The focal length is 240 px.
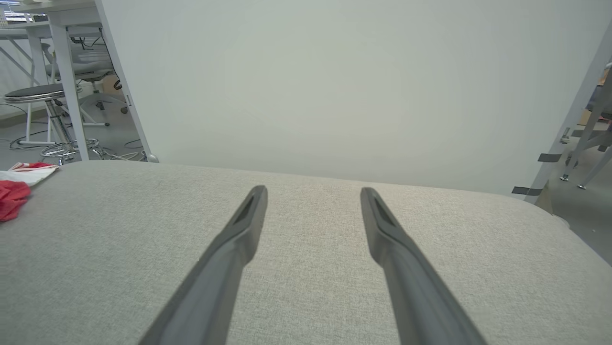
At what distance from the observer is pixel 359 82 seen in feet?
1.831

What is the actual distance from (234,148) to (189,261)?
0.519m

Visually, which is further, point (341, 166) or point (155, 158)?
point (155, 158)

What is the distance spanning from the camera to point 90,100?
87.18 inches

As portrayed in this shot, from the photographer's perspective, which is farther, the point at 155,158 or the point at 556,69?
the point at 155,158

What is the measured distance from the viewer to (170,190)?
415 mm

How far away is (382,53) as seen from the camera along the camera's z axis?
51.8 centimetres

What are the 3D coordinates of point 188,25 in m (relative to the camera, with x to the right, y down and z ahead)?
(-0.308, -0.384, 0.602)

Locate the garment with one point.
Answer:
(15, 192)

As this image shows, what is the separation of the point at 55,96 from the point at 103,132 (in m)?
0.923

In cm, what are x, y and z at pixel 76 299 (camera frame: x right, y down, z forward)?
(-24.2, 13.5, 23.4)

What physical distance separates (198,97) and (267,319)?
0.665m

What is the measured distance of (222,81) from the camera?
0.652 m

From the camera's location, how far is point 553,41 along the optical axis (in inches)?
16.69

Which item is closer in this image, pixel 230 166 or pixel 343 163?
pixel 343 163

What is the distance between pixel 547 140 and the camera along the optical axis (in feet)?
1.661

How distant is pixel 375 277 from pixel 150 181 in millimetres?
432

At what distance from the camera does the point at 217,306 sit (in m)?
0.061
